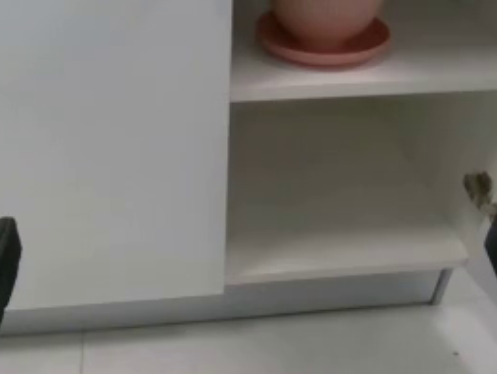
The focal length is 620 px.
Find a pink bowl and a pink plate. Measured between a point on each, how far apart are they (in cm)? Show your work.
Pink bowl: pixel (340, 16), depth ≈ 72.8 cm
Pink plate: pixel (365, 46), depth ≈ 75.2 cm
Gap across the image ≈ 4.4 cm
Depth gap = 75.2 - 72.8 = 2.4 cm
Distance = √(gap across the image² + depth gap²) = √(4.4² + 2.4²) = 5.0 cm
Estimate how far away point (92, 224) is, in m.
0.764
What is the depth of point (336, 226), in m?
0.969
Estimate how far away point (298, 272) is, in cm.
91.0
